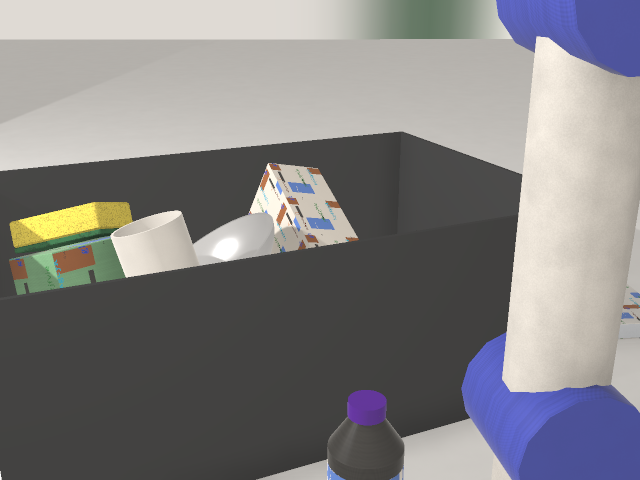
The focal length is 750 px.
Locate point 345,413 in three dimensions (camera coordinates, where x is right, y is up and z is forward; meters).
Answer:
(0.024, -0.167, 0.725)

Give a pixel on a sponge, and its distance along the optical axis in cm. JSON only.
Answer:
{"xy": [69, 226], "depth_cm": 82.0}

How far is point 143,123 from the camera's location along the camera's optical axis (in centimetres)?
230.8

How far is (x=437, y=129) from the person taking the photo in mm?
2230

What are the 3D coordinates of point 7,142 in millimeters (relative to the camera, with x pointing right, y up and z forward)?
(-851, 266, 2054)

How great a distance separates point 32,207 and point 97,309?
396mm

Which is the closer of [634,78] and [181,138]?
[634,78]

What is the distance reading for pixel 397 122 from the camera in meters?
2.33

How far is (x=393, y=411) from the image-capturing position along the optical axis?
0.75m

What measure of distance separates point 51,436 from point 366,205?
637 mm

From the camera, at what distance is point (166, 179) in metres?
0.99

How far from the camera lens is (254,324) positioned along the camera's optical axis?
65.0cm

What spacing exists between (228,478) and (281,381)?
0.338 ft

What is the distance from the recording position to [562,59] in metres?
0.36

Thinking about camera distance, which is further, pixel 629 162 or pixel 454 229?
pixel 454 229

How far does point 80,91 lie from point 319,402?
2.49 meters

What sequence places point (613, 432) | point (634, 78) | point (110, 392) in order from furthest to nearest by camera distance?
1. point (110, 392)
2. point (613, 432)
3. point (634, 78)

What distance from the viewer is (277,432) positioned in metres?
0.70
